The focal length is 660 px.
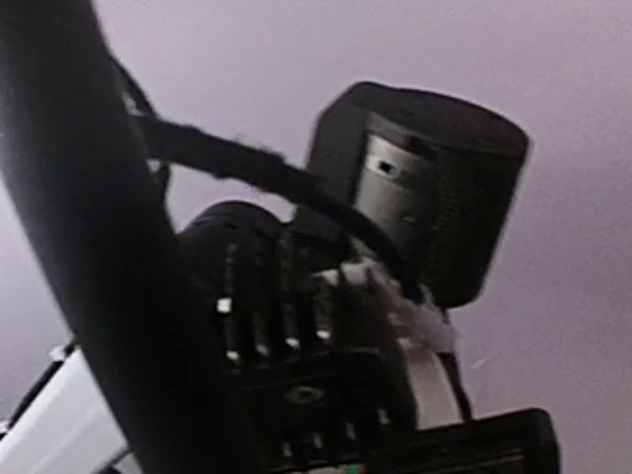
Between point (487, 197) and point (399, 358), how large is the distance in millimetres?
101

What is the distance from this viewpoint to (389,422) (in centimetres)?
12.4

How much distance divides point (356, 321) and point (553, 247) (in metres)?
0.557

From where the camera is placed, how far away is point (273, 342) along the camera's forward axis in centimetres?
10.4

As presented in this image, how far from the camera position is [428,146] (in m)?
0.193

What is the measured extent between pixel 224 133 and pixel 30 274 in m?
0.225

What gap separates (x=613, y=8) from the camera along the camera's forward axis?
0.587 meters

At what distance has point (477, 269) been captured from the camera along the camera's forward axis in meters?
0.214

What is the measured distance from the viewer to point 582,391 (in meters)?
0.639

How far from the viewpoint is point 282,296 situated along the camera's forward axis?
0.353 ft

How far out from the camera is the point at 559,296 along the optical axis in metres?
0.623

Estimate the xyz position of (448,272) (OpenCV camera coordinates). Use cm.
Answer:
(4.3, 1.1, 21.0)

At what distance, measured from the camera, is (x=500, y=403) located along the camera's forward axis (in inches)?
24.96

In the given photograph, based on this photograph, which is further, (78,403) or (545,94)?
(545,94)

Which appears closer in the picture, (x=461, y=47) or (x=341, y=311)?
(x=341, y=311)

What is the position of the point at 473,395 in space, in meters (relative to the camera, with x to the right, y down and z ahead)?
(0.158, 0.155, 0.630)

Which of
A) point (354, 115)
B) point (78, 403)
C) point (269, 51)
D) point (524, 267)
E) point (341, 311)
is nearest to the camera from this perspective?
point (341, 311)

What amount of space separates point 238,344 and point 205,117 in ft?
1.610

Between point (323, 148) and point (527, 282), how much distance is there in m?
0.456

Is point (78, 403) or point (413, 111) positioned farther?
point (78, 403)

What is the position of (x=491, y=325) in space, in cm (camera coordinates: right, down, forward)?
(17.0, 8.4, 62.1)

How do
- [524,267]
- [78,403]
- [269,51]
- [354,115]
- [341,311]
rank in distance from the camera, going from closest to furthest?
1. [341,311]
2. [354,115]
3. [78,403]
4. [269,51]
5. [524,267]
